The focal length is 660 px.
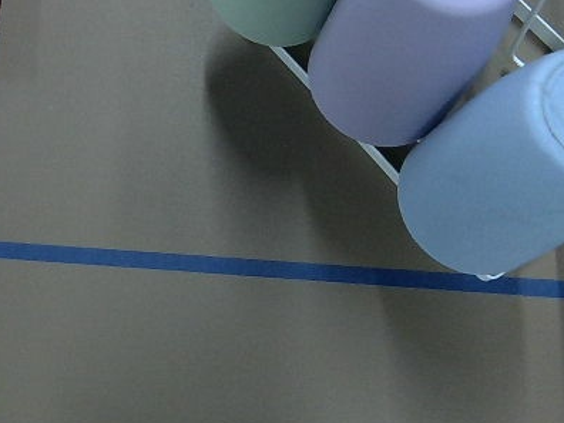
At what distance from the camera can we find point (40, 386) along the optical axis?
36.9 centimetres

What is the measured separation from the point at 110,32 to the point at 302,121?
0.447 ft

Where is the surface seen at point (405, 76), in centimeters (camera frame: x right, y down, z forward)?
(5.1, -5.7, 27.9)

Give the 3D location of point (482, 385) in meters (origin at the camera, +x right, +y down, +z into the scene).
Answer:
(0.110, 0.096, 0.373)

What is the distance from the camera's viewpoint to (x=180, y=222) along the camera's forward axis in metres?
0.39

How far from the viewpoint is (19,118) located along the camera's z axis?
0.40 meters

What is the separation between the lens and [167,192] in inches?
15.42

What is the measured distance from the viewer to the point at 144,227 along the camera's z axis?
0.39m

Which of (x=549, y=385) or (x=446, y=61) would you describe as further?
(x=549, y=385)

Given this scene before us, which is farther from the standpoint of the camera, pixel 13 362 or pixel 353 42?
pixel 13 362

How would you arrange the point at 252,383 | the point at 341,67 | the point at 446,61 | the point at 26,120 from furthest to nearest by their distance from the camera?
the point at 26,120 > the point at 252,383 > the point at 341,67 > the point at 446,61

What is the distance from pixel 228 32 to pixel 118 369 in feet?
0.71

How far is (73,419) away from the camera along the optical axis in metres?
0.37

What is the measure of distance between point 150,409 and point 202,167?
14.3cm

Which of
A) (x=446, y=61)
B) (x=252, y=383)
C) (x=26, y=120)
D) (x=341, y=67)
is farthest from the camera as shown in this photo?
(x=26, y=120)

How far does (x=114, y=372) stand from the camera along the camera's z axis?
1.218 ft

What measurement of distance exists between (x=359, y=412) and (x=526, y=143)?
0.637 ft

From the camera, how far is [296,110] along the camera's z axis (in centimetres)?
40.2

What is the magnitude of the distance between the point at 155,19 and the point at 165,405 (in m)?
0.24

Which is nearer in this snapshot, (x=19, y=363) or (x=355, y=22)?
(x=355, y=22)

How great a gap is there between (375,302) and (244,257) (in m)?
0.08

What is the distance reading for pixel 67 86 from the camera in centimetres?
40.4

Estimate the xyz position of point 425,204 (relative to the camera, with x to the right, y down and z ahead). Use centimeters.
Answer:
(6.4, -0.3, 30.2)
